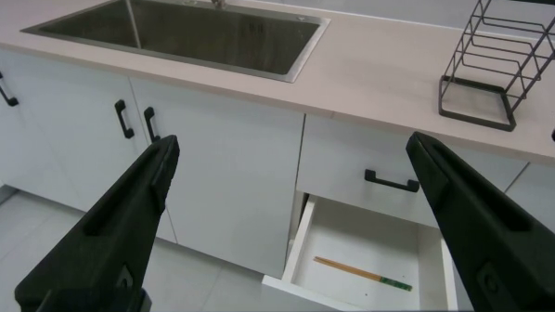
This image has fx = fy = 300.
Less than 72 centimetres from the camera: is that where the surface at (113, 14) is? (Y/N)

N

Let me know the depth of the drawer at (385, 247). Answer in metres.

0.803 metres

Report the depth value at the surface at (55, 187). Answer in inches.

40.7 inches

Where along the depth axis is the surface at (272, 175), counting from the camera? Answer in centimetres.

69.3 centimetres

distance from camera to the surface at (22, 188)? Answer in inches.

44.4 inches

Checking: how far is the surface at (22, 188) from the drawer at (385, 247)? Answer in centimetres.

129.3 centimetres

